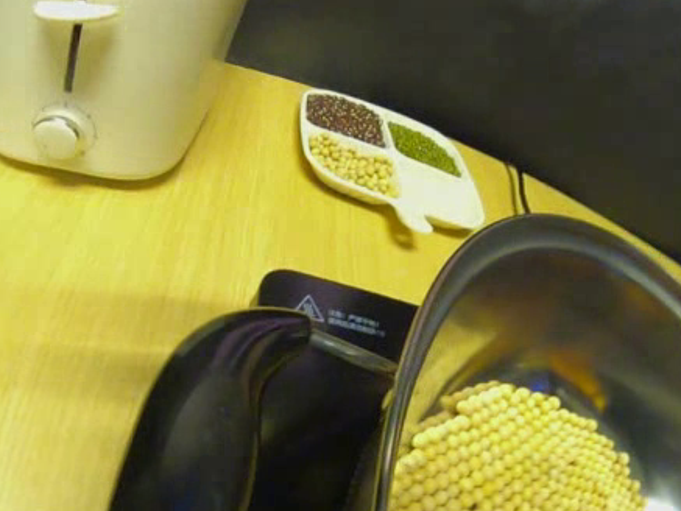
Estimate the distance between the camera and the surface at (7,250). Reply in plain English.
Somewhere near 19.1 cm.
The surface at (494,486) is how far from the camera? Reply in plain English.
About 17.2 cm from the camera.
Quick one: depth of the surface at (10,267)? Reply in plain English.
Roughly 18.5 cm from the viewpoint.
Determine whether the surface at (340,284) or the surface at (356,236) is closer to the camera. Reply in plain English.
The surface at (340,284) sits closer.
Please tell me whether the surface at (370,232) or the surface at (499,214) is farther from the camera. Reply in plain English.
The surface at (499,214) sits farther back.
